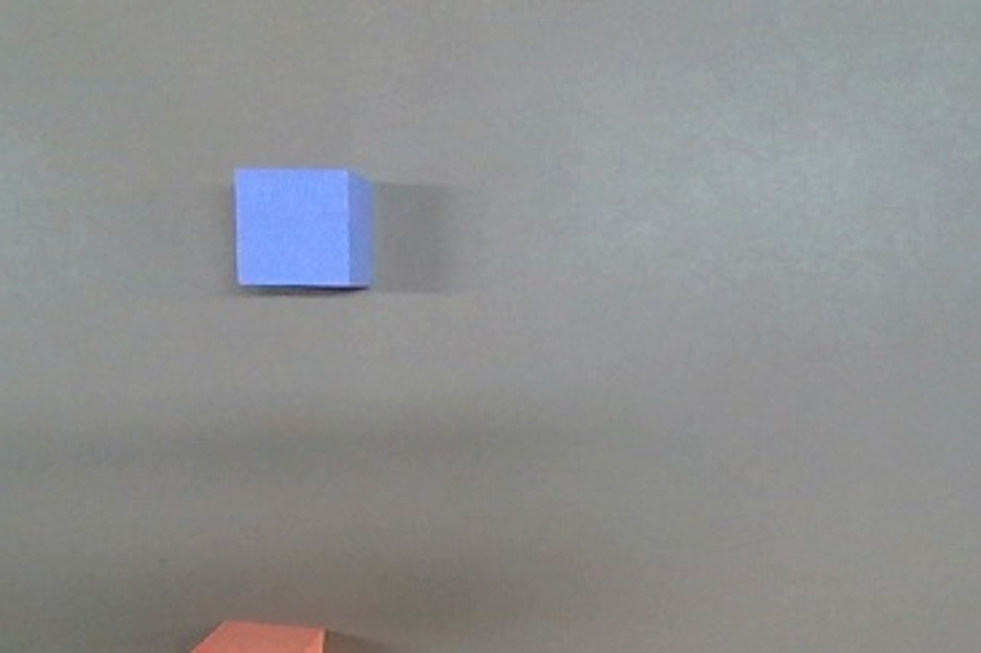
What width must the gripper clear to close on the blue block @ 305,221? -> 2.8in
